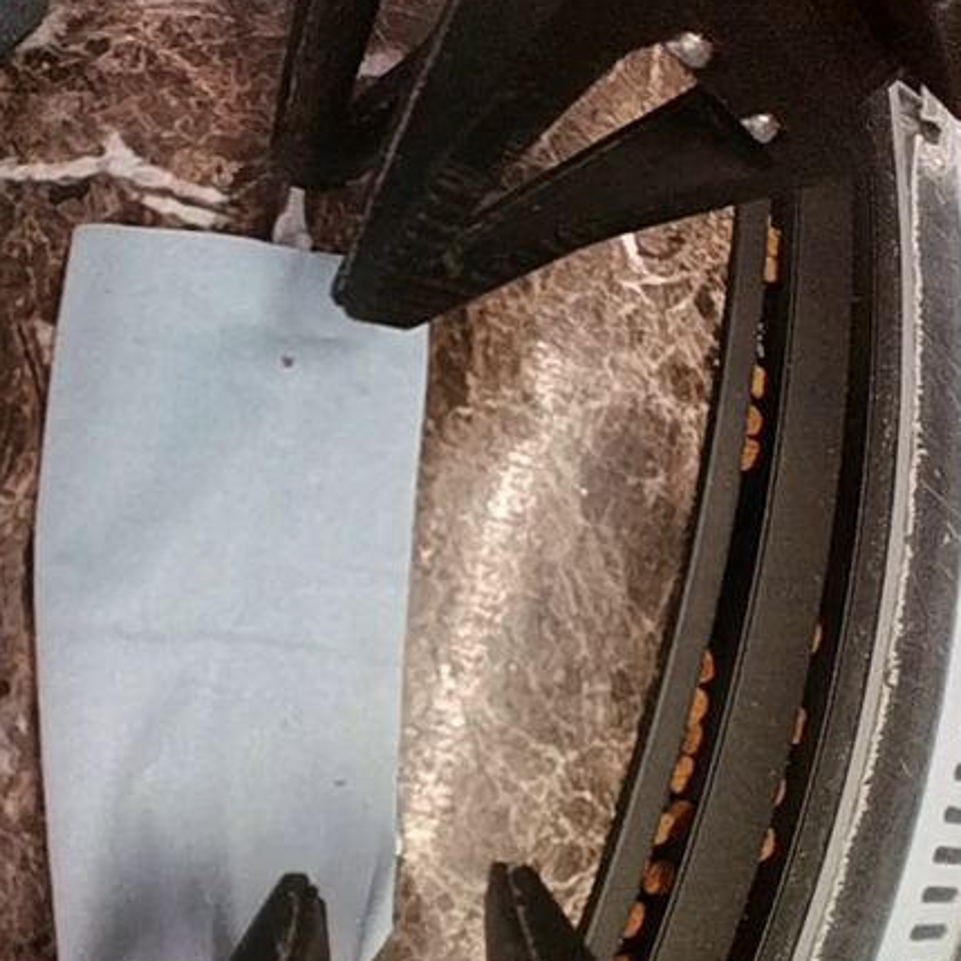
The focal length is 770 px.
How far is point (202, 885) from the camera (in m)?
0.12
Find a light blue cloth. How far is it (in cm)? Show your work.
Position in the image: (234, 446)
Edges: (37, 612), (402, 635)
Apparent size = √((402 − 37)² + (635 − 612)²) = 366 px
Real size ≈ 6.3 cm
Depth = focal length × real size / apparent size = 770 × 6.3 / 366 = 13.3 cm
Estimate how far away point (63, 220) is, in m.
0.13
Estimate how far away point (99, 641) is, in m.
0.12
